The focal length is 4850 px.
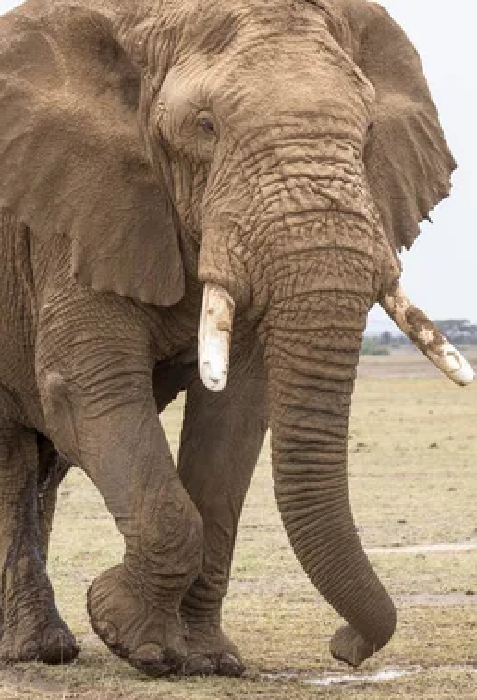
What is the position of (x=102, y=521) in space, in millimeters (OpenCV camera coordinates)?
(-977, 1236, 34888)

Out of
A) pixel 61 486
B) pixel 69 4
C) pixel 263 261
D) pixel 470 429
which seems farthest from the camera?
pixel 470 429

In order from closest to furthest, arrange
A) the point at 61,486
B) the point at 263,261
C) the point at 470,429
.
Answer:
the point at 263,261
the point at 61,486
the point at 470,429

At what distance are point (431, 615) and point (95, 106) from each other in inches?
172

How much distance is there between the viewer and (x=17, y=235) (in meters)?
20.8

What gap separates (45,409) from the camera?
19.7 m

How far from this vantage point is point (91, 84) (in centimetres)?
1983

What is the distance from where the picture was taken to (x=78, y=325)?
63.5ft

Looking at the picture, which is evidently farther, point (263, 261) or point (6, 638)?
point (6, 638)

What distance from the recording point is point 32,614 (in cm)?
2139

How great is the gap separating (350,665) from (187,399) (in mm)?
2030

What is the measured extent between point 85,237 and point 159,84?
27.5 inches

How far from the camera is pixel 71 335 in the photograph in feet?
63.5

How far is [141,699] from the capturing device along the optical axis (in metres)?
18.2

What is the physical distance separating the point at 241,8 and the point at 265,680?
281cm

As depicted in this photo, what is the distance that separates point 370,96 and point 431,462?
2789 cm

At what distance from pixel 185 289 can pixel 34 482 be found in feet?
12.7

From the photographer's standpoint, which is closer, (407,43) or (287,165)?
(287,165)

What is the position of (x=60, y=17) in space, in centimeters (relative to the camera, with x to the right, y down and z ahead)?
(-74, -138, 2010)

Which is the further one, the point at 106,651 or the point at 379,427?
the point at 379,427

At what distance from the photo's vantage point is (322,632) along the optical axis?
22.1 m

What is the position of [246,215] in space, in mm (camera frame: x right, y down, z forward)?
(29, -477, 17152)

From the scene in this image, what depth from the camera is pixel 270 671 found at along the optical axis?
19973mm
